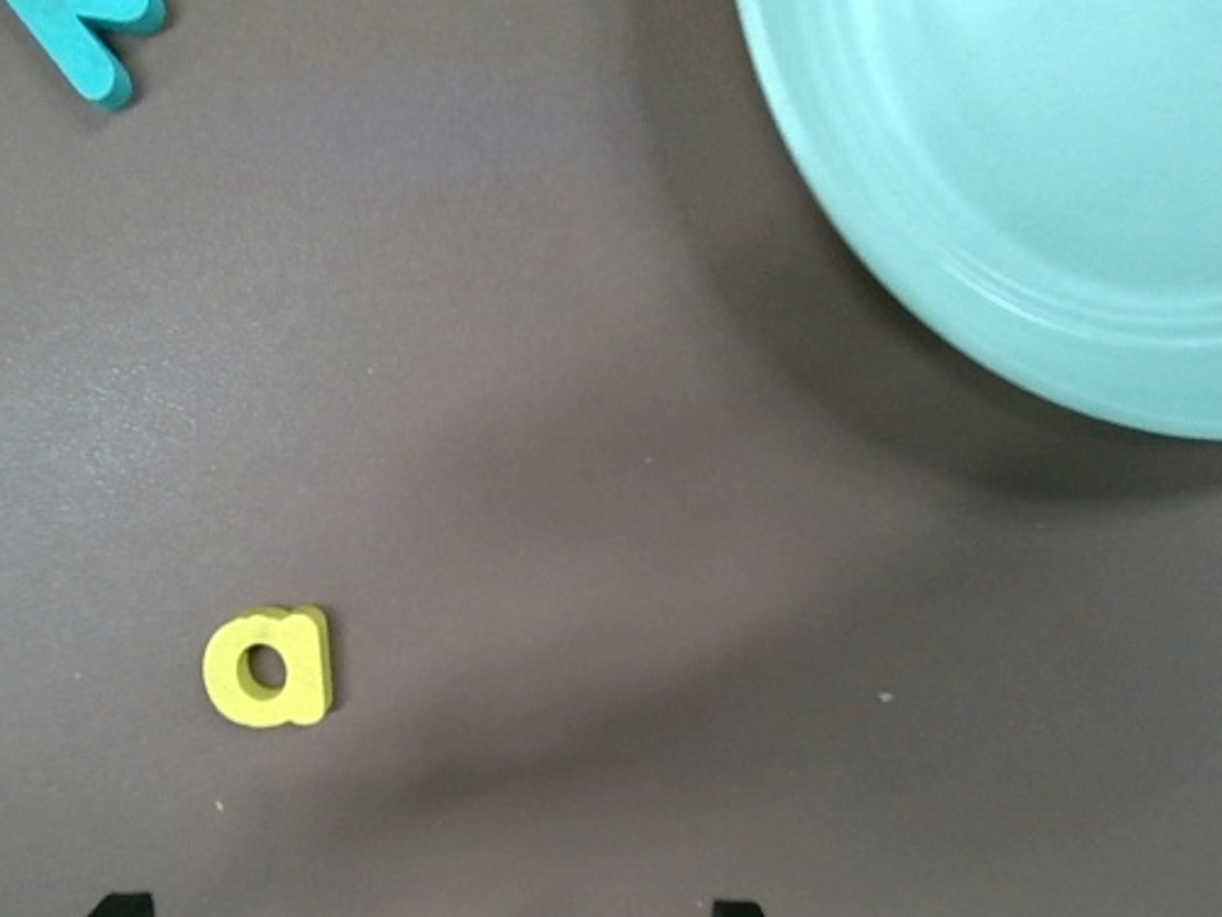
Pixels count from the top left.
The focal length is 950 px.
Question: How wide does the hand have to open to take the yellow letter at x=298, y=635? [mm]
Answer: About 26 mm, judging by the image.

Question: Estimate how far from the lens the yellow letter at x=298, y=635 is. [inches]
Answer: Close to 7.7 in.

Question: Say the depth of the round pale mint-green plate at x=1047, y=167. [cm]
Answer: Estimated at 17.8 cm.

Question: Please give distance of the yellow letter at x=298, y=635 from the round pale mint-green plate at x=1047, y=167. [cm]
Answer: Estimated: 17.2 cm.

